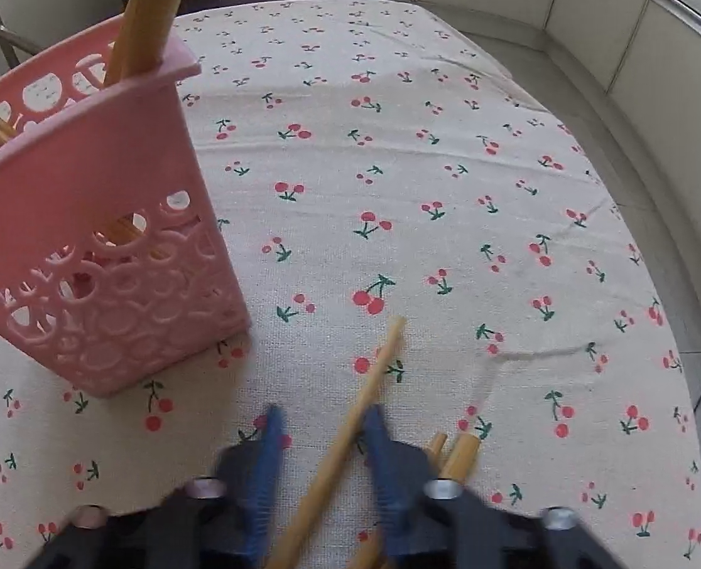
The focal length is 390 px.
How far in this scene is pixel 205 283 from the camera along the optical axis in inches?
4.17

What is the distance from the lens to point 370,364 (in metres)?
0.14

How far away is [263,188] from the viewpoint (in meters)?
0.18

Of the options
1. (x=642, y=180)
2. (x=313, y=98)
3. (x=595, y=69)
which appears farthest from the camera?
(x=595, y=69)

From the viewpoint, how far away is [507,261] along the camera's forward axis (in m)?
0.16

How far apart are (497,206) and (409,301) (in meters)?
0.07

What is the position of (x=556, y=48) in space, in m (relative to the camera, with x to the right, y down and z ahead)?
(0.611, -0.712, 0.870)

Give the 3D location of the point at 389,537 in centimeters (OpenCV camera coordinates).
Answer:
(0.9, 5.3, 6.9)

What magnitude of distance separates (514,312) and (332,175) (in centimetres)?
10.4

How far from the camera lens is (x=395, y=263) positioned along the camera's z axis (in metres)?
0.16

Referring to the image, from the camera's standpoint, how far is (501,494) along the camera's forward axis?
0.365ft

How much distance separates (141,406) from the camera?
0.12 metres

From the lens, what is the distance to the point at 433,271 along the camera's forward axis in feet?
0.51

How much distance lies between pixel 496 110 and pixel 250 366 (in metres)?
0.23

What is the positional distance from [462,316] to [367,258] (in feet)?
0.15

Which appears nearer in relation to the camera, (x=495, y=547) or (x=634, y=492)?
(x=495, y=547)

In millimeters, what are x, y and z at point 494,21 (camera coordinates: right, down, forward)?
(432, -787, 895)

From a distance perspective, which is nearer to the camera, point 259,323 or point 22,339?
point 22,339

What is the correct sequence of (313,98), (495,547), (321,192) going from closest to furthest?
(495,547), (321,192), (313,98)

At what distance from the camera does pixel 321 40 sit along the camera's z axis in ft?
0.86

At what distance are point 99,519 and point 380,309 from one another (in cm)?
11.6

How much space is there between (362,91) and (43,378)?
0.23 meters

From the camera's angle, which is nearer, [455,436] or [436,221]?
[455,436]
